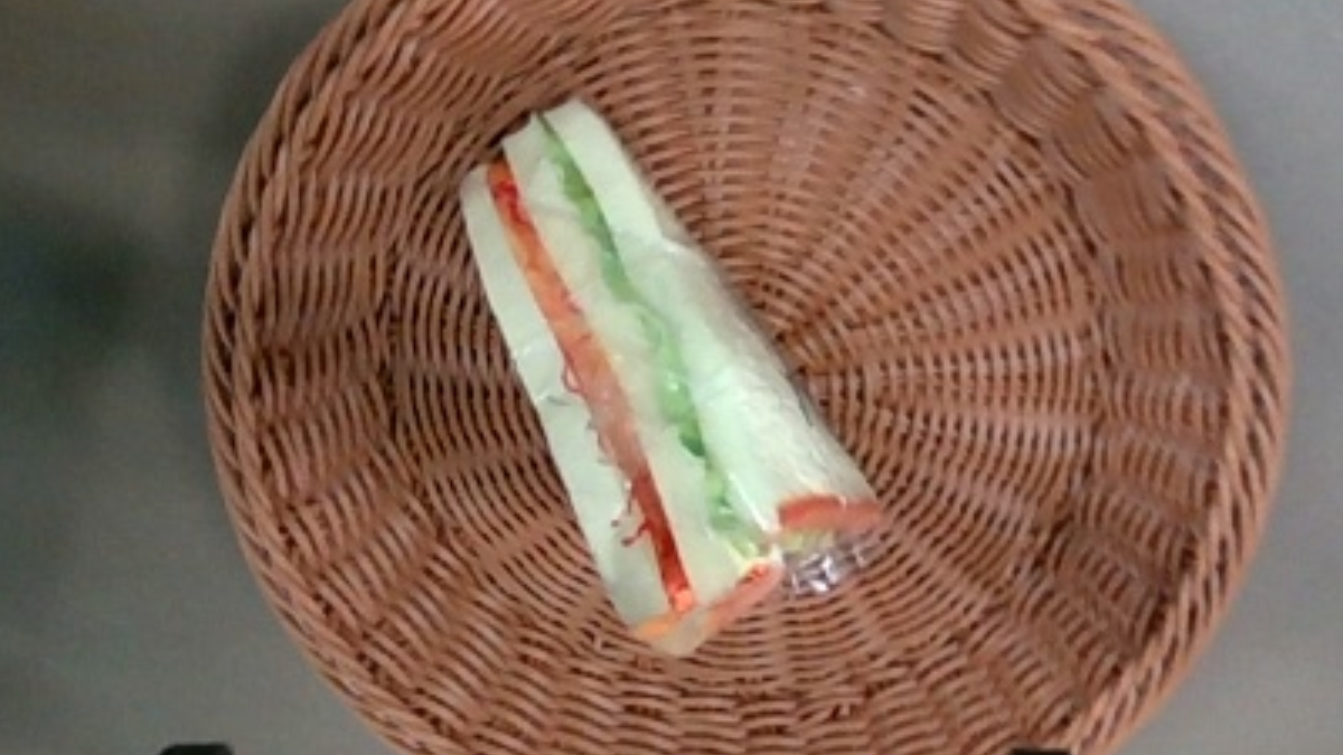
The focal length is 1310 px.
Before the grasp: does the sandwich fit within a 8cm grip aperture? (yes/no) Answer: yes
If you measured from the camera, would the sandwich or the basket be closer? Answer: sandwich
